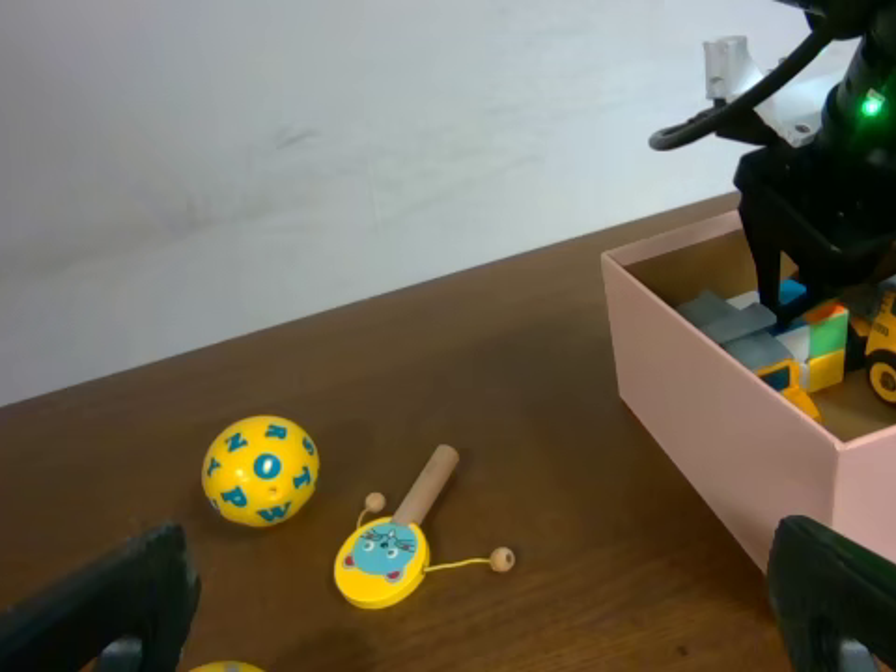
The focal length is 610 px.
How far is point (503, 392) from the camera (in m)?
0.430
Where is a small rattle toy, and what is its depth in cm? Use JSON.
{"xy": [383, 557], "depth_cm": 31.3}
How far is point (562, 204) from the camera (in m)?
0.624
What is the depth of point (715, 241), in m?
0.358
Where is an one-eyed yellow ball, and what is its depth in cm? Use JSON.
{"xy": [264, 456], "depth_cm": 33.7}
